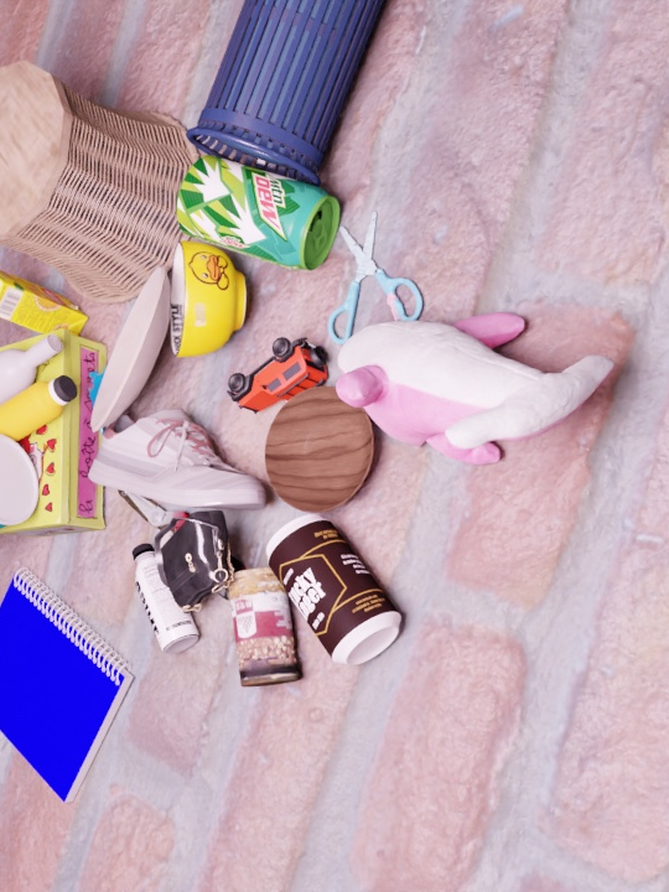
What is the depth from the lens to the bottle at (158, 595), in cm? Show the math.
Opposite edges: (137, 545), (184, 650)
Physical size parallel to the image plane ≈ 11.8 cm
Apparent size = sqrt((184 - 137)^2 + (650 - 545)^2) = 115 px
Focal length ≈ 1140 px
Distance from the camera = focal length * physical size / apparent size = 1140 * 11.8 / 115 = 117.0 cm
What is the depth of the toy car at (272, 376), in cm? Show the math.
Opposite edges: (228, 394), (325, 350)
Physical size parallel to the image plane ≈ 10.3 cm
Apparent size = sqrt((325 - 228)^2 + (394 - 350)^2) = 107 px
Distance from the camera = focal length * physical size / apparent size = 1140 * 10.3 / 107 = 109.7 cm
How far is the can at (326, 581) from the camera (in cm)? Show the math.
Opposite edges: (286, 524), (378, 655)
Physical size parallel to the image plane ≈ 14.5 cm
Apparent size = sqrt((378 - 286)^2 + (655 - 524)^2) = 160 px
Distance from the camera = focal length * physical size / apparent size = 1140 * 14.5 / 160 = 103.3 cm
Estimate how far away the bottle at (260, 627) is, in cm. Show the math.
Opposite edges: (254, 568), (272, 684)
Physical size parallel to the image plane ≈ 11.1 cm
Apparent size = sqrt((272 - 254)^2 + (684 - 568)^2) = 117 px
Distance from the camera = focal length * physical size / apparent size = 1140 * 11.1 / 117 = 108.2 cm
